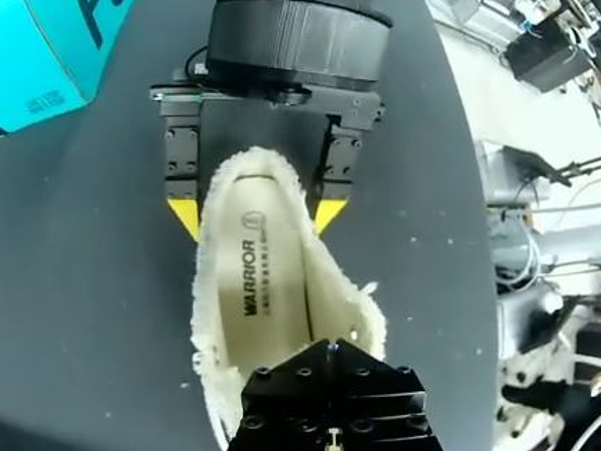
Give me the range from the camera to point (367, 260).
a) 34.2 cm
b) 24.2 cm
b
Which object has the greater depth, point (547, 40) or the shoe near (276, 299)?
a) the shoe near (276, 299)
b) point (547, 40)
b
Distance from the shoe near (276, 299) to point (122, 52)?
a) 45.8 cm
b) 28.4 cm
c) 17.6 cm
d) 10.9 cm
b
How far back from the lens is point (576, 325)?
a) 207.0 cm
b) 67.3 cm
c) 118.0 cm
c
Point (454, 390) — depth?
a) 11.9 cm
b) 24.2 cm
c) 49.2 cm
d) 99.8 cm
b
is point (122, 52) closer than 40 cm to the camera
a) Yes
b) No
a
